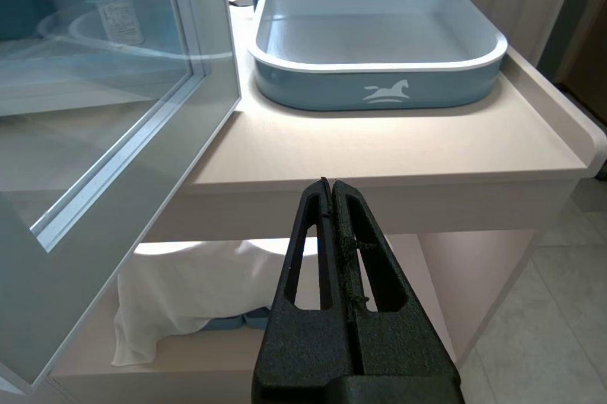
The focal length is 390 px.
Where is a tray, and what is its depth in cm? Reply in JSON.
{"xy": [352, 54], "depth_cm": 61.1}
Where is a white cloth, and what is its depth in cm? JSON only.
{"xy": [201, 283], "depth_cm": 70.5}
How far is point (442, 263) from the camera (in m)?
0.816
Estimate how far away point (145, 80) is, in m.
0.477
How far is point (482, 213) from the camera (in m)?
0.453
